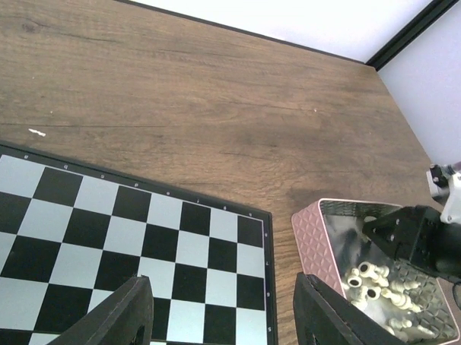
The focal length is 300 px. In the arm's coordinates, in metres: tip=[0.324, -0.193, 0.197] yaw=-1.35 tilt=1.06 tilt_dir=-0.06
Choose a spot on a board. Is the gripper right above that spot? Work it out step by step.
Board: at (68, 228)
Where the gripper would land: (121, 339)
Error right in the image ≈ -0.058 m
Error up in the image ≈ 0.078 m
Image right, in the arm's axes = (cos(yaw), sin(yaw)) = (cos(-1.35), sin(-1.35)) = (0.219, -0.976)
Image up, in the arm's axes = (-sin(yaw), cos(yaw)) = (0.976, 0.219)
Move = error right × image right + error up × image up = -0.058 × (0.219, -0.976) + 0.078 × (0.976, 0.219) = (0.063, 0.074) m
New position = tip + move = (0.324, -0.193) + (0.063, 0.074) = (0.387, -0.119) m
Length of the move = √(0.063² + 0.074²) = 0.097 m
Lined up (within 0.02 m)? 0.097 ≥ 0.02, so no
